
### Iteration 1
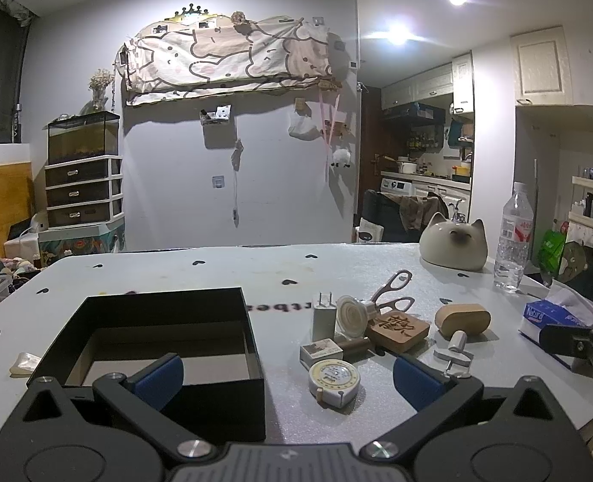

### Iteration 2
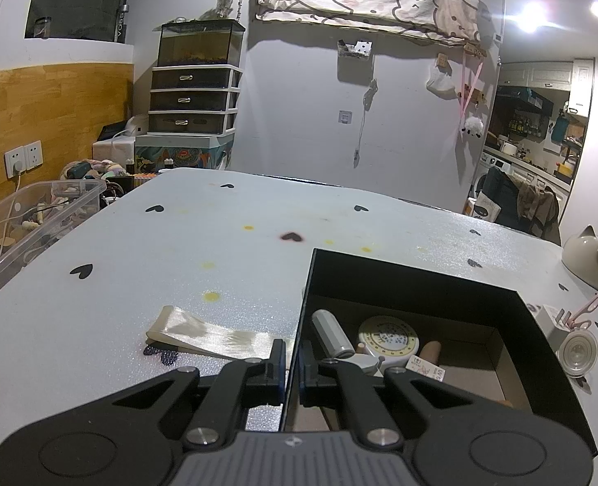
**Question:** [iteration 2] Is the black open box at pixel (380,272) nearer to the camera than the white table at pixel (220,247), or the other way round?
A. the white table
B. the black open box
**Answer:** B

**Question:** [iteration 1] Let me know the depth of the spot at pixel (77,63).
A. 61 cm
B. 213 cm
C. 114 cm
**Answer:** C

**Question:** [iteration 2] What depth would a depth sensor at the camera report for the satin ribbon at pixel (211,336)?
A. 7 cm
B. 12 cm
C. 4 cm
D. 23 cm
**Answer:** D

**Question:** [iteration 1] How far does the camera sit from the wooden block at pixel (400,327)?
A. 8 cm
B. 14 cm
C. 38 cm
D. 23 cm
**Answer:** C

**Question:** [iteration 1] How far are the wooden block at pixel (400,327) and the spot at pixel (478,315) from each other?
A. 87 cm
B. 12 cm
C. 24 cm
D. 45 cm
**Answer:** B

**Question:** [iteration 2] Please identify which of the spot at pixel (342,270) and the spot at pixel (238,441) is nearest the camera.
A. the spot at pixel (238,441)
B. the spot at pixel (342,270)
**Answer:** A

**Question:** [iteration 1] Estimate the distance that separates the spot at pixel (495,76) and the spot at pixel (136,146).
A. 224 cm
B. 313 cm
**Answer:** A

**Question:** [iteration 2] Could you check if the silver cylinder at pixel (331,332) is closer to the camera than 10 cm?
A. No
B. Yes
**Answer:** A

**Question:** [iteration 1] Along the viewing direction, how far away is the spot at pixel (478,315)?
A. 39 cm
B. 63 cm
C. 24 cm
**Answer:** A

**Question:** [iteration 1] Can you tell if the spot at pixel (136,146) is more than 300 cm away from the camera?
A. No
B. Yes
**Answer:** A

